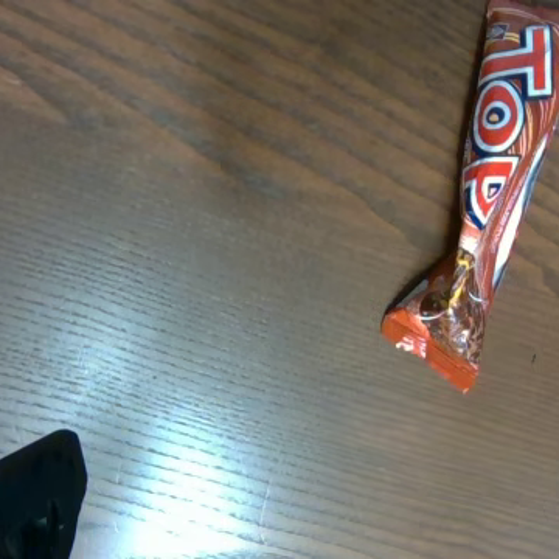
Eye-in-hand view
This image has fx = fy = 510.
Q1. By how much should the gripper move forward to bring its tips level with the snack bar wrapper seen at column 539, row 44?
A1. 16.4 centimeters from the fingertips.

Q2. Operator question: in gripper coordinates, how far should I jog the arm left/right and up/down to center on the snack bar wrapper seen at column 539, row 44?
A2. Shift 9.1 centimeters right and 6.9 centimeters up.

